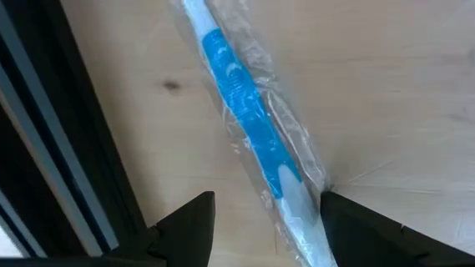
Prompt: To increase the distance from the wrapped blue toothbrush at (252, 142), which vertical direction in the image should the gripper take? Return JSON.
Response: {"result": "down"}

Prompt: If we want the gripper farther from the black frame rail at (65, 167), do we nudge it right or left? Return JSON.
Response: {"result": "right"}

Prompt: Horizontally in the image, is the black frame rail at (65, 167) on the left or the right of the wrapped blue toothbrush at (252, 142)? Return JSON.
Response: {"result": "left"}

